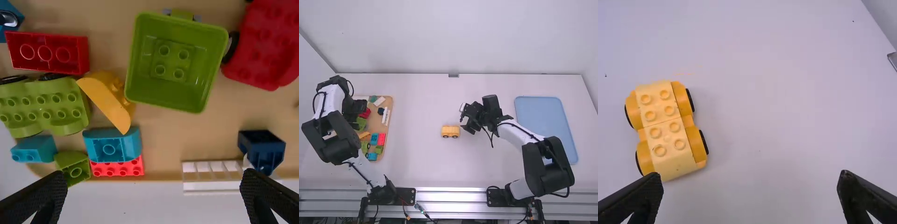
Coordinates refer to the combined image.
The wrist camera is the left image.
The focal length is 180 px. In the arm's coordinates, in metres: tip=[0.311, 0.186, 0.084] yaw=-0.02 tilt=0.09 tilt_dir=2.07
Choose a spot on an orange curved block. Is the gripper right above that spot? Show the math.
Orange curved block: pixel (110, 100)
Going straight down, the gripper lands at: (158, 108)
Gap right in the picture ≈ -0.042 m
Gap up in the picture ≈ 0.019 m
Picture right, in the arm's axes = (cos(yaw), sin(yaw)) = (cos(-0.02), sin(-0.02)) = (1.000, -0.020)
Picture up, in the arm's axes = (-sin(yaw), cos(yaw)) = (0.020, 1.000)
Move = gap right × picture right + gap up × picture up = -0.042 × (1.000, -0.020) + 0.019 × (0.020, 1.000) = (-0.042, 0.020) m
New position = tip + move = (0.311, 0.186) + (-0.042, 0.020) = (0.269, 0.206) m
Distance to move = √((-0.042)² + 0.020²) = 0.047 m
Lined up (within 0.02 m)? 0.047 ≥ 0.02, so no
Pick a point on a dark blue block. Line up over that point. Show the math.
Dark blue block: pixel (262, 149)
Going straight down, the gripper lands at: (158, 108)
Gap right in the picture ≈ 0.099 m
Gap up in the picture ≈ -0.028 m
Picture right, in the arm's axes = (cos(yaw), sin(yaw)) = (cos(-0.02), sin(-0.02)) = (1.000, -0.020)
Picture up, in the arm's axes = (-sin(yaw), cos(yaw)) = (0.020, 1.000)
Move = gap right × picture right + gap up × picture up = 0.099 × (1.000, -0.020) + (-0.028) × (0.020, 1.000) = (0.098, -0.030) m
New position = tip + move = (0.311, 0.186) + (0.098, -0.030) = (0.409, 0.156) m
Distance to move = √(0.098² + (-0.030)²) = 0.102 m
Already lined up (within 0.02 m)? 0.102 ≥ 0.02, so no
